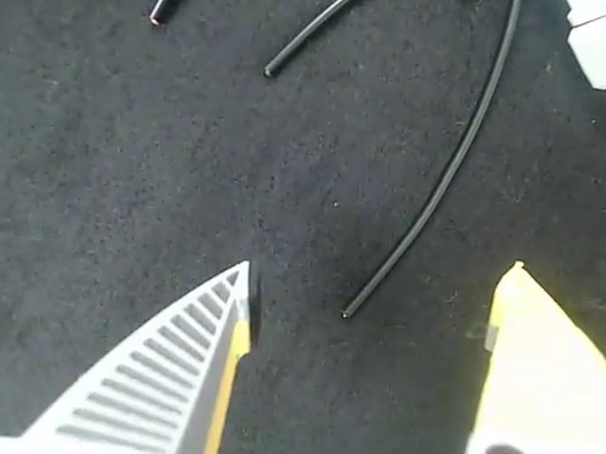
- At what distance from the camera does point 138,173 appear? (Unit: centimetres) Just the number.
= 15.9
- What's the range from the camera to point 99,12? (Unit: centimetres) Just the number.
= 15.3
- I'm wondering how far point 99,12 is from point 522,153. (Unit: centimetres) Just the number.
= 13.1
